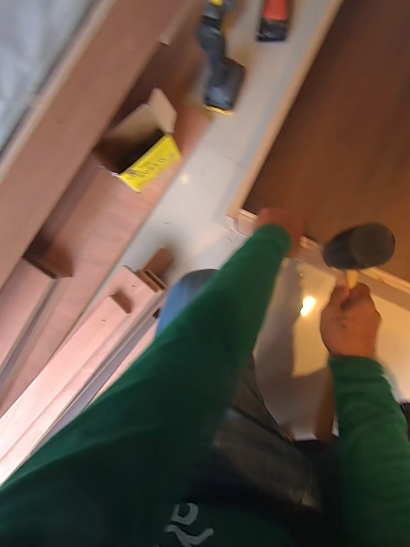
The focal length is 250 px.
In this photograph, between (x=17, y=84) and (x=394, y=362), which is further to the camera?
(x=394, y=362)

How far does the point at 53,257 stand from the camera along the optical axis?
0.643m

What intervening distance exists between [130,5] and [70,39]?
4.44 inches

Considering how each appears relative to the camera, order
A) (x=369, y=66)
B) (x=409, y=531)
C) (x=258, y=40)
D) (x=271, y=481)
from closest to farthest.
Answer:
(x=409, y=531)
(x=271, y=481)
(x=369, y=66)
(x=258, y=40)

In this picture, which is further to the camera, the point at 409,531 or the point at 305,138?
the point at 305,138

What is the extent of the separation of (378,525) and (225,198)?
59.4 cm

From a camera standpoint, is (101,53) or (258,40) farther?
(258,40)

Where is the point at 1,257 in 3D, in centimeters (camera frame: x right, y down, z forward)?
(-38.8, -3.1, 47.5)

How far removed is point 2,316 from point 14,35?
0.584m

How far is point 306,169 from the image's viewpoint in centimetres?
57.7

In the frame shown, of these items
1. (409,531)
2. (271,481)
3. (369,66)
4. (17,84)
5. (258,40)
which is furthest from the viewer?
(258,40)

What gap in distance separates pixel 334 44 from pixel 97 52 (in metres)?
0.493

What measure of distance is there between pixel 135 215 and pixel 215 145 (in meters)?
0.271

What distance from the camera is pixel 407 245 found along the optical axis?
0.557 metres

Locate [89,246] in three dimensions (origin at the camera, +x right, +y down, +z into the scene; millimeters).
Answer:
(-300, -71, 646)

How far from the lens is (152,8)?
1.409 feet

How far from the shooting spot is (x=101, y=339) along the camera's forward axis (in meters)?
0.552

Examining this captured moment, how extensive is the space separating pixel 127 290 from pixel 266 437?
15.35 inches

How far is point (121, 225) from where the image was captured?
0.647 meters

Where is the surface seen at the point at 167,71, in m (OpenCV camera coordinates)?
(-0.095, -0.506, 0.623)

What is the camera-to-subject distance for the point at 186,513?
0.846 feet

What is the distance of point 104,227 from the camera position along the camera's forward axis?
2.108 ft

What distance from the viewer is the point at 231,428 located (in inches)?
13.27
